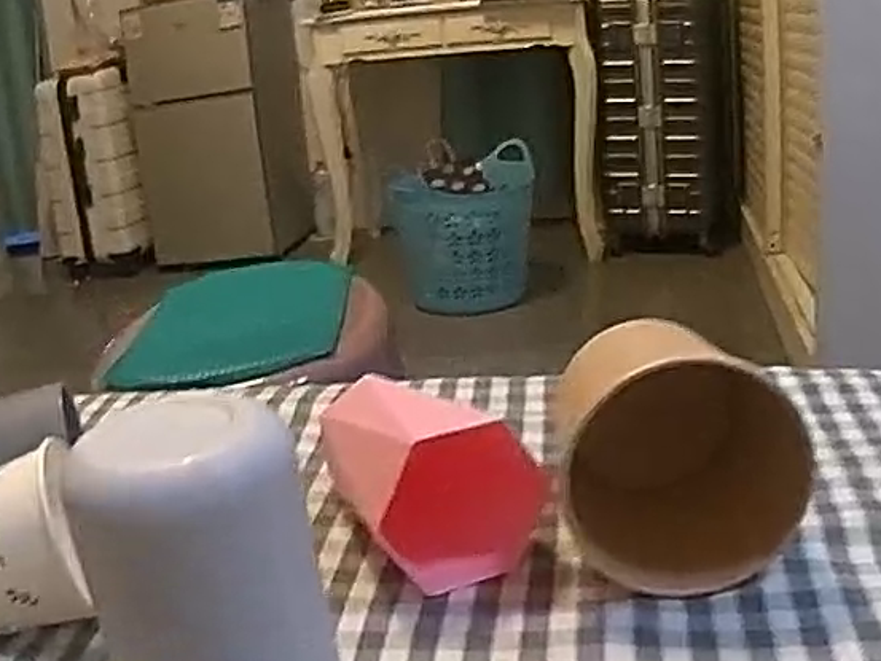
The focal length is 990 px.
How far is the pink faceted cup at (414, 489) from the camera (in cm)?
34.1
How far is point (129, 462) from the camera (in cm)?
24.3
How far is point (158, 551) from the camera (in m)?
0.24
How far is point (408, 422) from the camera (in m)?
0.35
